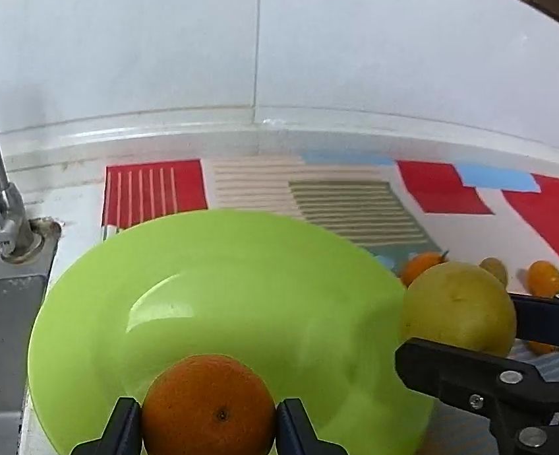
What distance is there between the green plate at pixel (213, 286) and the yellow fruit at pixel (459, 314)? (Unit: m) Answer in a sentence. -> Measured point to point, the green plate at pixel (213, 286) and the yellow fruit at pixel (459, 314) are 0.156m apart.
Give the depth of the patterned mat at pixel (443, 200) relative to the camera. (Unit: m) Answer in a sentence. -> From the viewpoint of this photo, the patterned mat at pixel (443, 200) is 0.405m away.
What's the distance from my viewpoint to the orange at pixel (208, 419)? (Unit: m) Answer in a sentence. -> Measured from the camera, the orange at pixel (208, 419) is 0.097m away.
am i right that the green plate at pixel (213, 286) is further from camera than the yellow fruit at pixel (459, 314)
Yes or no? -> Yes
